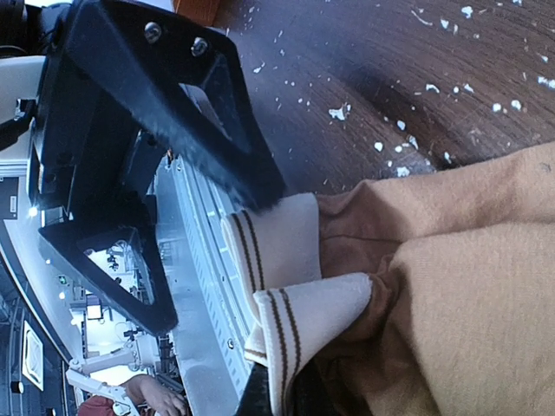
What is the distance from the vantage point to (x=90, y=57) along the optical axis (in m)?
0.066

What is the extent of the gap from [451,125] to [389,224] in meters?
0.041

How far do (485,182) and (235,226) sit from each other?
0.257 ft

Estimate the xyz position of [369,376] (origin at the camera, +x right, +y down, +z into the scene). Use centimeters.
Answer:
(3.1, 6.0, 8.9)

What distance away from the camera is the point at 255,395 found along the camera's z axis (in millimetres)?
65

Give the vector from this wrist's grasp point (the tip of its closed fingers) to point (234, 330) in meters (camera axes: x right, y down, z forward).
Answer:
(-0.042, 0.054, 0.147)

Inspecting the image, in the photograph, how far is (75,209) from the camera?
127mm

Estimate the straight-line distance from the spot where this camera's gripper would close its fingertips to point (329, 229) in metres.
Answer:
0.051

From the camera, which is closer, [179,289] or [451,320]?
[451,320]

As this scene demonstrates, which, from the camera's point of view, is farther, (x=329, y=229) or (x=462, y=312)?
(x=329, y=229)

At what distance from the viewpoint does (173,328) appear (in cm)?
11.6

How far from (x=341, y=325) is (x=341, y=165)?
0.073m

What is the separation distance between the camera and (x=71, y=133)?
9.4 centimetres

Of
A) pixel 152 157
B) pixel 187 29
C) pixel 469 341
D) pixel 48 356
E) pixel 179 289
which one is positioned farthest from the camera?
pixel 48 356

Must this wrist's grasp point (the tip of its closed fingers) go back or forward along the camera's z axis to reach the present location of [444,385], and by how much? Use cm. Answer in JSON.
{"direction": "back", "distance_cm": 2.6}

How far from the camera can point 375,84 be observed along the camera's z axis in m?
0.107

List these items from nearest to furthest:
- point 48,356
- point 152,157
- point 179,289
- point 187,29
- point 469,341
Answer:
1. point 469,341
2. point 187,29
3. point 152,157
4. point 179,289
5. point 48,356

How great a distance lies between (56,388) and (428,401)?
532.4 centimetres

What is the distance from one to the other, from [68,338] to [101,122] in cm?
442.2

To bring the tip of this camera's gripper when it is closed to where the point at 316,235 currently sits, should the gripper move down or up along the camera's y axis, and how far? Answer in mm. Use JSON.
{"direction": "up", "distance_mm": 44}

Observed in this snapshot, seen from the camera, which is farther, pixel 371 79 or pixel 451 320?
pixel 371 79

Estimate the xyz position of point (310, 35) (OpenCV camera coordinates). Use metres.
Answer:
(0.016, -0.094, 0.143)

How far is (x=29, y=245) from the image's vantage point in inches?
103.28

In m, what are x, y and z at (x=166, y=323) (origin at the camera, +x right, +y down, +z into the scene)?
(-0.050, 0.051, 0.115)

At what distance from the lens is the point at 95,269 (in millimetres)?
111

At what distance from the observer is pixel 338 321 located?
0.249 ft
